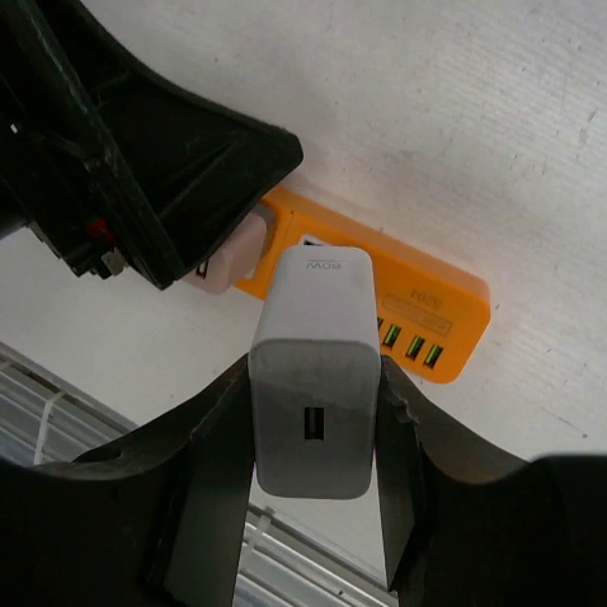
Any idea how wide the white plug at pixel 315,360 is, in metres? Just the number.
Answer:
0.032
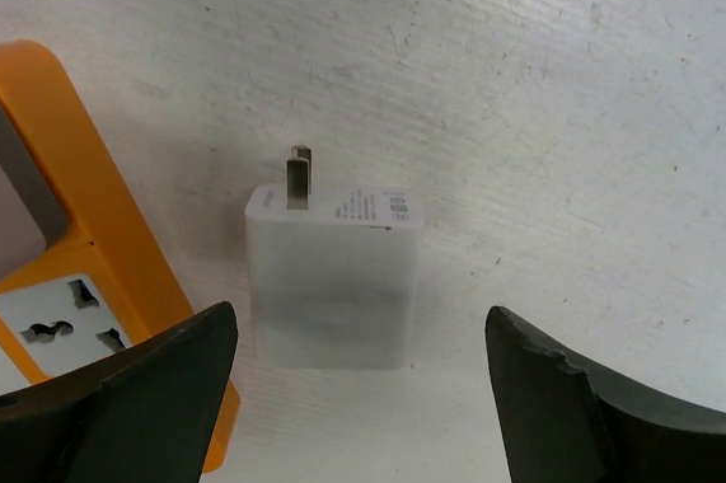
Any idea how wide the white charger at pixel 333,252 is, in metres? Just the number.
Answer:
0.052
